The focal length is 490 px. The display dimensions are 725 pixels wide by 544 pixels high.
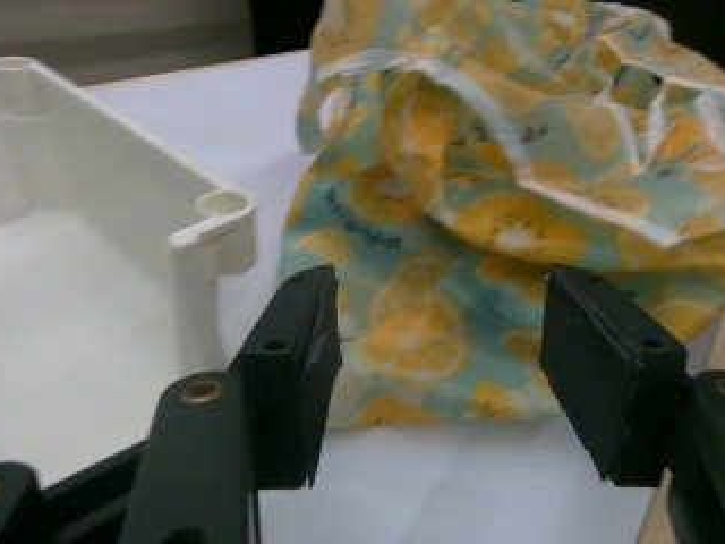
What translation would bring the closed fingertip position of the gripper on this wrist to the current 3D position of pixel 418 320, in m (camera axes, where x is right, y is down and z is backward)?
(0.006, 0.013, -0.089)

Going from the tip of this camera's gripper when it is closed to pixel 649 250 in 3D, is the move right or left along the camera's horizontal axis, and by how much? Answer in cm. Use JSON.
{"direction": "right", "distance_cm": 7.9}

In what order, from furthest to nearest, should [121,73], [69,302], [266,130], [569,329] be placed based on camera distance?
[121,73] > [266,130] > [69,302] > [569,329]

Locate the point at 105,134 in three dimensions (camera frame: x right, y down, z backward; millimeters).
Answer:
(-114, -61, -226)

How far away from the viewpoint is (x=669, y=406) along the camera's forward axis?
6.8cm

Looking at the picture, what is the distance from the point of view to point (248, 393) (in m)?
0.073

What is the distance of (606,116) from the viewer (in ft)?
0.671

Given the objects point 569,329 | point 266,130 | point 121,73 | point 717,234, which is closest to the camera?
point 569,329

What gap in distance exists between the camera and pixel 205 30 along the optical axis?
1704 millimetres

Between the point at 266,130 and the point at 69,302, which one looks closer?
the point at 69,302

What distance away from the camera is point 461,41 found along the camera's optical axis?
17.5cm

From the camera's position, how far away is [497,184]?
18.3 centimetres

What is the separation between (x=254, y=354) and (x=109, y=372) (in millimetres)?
168

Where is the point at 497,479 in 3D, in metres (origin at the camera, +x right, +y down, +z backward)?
(0.052, 0.079, -0.185)

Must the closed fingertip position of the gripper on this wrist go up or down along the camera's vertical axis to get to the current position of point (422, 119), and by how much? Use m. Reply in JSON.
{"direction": "up", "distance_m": 0.064}

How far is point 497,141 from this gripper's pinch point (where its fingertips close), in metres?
0.087

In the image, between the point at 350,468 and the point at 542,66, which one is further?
the point at 542,66

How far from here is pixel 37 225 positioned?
284 mm

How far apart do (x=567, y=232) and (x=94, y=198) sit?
0.234 m

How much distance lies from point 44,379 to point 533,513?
7.85 inches

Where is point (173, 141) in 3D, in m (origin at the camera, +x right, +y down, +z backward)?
(-0.141, -0.098, -0.379)

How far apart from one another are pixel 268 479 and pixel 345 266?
0.157m

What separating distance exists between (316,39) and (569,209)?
122 millimetres

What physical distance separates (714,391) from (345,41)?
0.169m

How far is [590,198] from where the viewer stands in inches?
6.80

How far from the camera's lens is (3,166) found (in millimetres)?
274

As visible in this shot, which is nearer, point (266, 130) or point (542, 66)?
point (542, 66)
